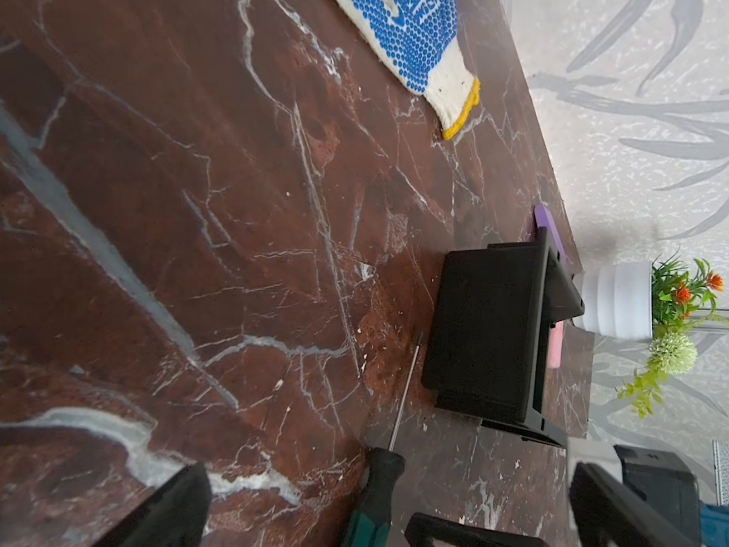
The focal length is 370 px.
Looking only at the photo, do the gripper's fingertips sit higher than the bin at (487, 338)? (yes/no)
No.
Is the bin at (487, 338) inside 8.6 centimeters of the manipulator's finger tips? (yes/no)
No.
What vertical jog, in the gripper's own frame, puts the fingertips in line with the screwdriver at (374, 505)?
Down: 10.7 centimeters.
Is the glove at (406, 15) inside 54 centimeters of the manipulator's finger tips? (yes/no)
Yes.
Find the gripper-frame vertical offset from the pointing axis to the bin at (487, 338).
Down: 6.1 centimeters.
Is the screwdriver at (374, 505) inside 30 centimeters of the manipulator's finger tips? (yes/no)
Yes.
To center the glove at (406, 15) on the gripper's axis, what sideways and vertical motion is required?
Right: 1.5 centimeters, up: 11.8 centimeters.
